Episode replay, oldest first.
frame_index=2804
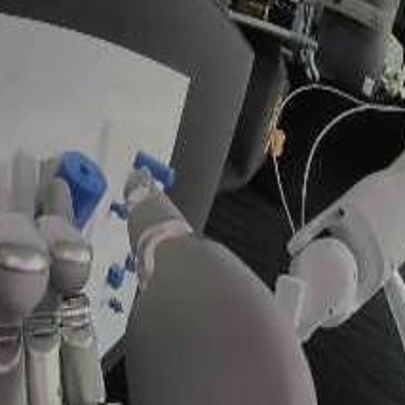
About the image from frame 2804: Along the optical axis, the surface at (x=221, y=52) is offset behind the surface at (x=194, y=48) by 94 mm.
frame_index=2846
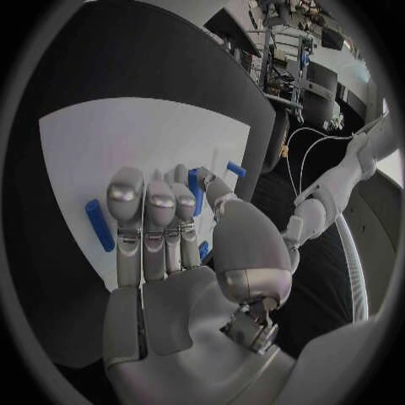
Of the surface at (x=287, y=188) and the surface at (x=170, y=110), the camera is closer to the surface at (x=170, y=110).
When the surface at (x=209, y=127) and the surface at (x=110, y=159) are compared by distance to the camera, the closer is the surface at (x=110, y=159).
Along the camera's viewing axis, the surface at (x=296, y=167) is 2083 mm out.
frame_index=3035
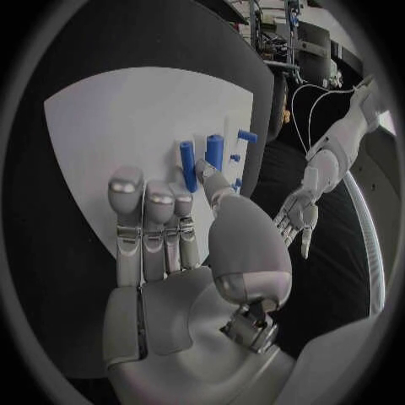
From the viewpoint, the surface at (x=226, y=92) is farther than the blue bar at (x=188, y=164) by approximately 30 mm.
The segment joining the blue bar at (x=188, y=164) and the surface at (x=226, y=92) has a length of 136 mm.
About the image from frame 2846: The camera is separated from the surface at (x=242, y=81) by 174 mm.
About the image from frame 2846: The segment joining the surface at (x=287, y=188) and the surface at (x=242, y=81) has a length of 2537 mm.
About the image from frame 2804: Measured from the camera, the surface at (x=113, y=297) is 320 mm away.
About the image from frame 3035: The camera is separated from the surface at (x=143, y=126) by 91 mm.
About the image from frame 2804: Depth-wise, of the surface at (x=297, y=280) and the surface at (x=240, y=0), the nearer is the surface at (x=297, y=280).
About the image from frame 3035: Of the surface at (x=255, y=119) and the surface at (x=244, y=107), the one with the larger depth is the surface at (x=255, y=119).
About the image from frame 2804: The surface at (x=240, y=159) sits 1431 mm from the camera.
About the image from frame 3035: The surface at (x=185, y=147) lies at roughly 117 mm from the camera.
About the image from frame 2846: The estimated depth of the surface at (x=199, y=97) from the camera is 130 mm.
